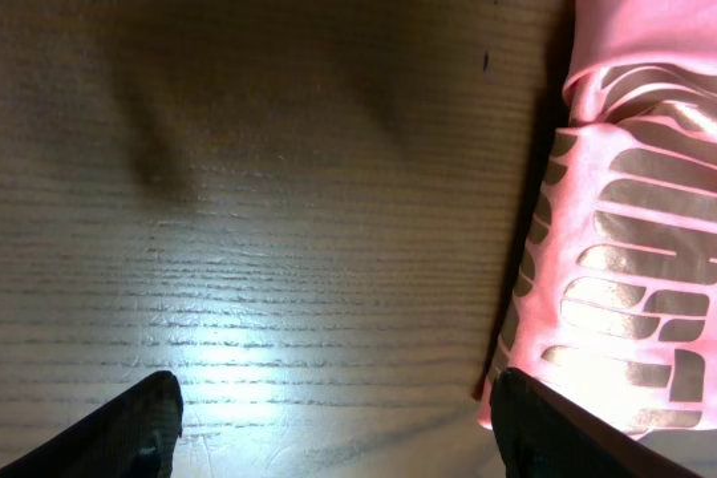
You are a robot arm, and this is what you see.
Q: lateral offset of the pink garment near x=681, y=140 from the end effector's fingertips. (Unit: millimetres) Number only. Count right as positive. 136
Teleop check — nudging the hand 200 millimeters forward, would it still be short of the pink garment near x=681, y=140? Answer yes or no. No.
Which way, up or down in the wrist camera picture, should the jaws move so they point straight at the pink garment near x=681, y=140? up
